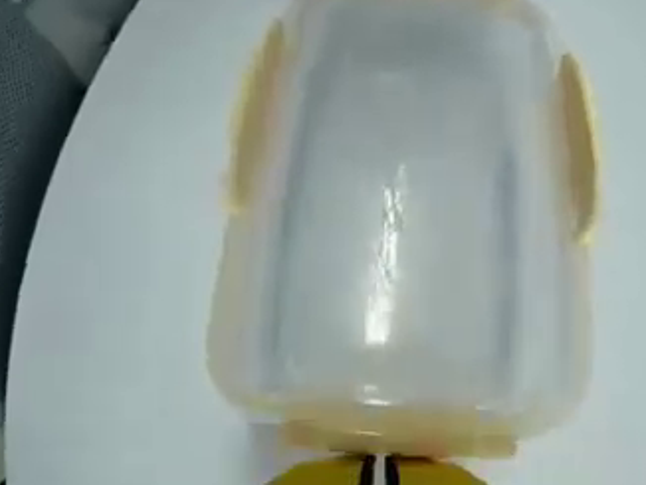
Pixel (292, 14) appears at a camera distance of 0.236 m.
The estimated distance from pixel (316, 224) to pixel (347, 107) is 0.064 m.
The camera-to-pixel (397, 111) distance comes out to 0.200 m.
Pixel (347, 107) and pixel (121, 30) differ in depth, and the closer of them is pixel (347, 107).
